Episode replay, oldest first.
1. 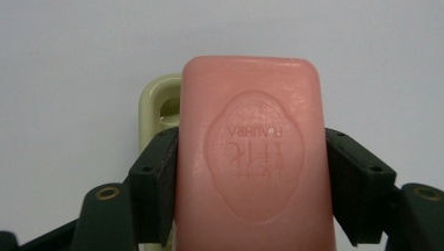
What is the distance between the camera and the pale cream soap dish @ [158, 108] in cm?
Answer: Roughly 15.6 cm
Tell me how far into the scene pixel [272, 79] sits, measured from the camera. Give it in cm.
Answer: Roughly 8.7 cm
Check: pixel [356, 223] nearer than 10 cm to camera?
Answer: Yes
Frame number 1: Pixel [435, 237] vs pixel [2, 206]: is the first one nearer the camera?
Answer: Yes
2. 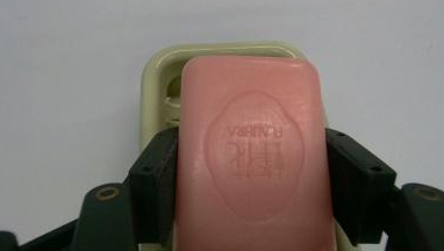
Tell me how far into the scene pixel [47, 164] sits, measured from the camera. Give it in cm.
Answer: Roughly 13.5 cm
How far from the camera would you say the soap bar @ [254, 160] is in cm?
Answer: Roughly 7.8 cm
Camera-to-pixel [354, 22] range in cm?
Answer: Roughly 18.5 cm
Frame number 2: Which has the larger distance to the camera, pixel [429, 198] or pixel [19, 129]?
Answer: Pixel [19, 129]
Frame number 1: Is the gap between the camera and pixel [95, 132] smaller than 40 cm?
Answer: Yes
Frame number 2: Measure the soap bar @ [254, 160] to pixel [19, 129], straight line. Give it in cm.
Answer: Roughly 13.9 cm
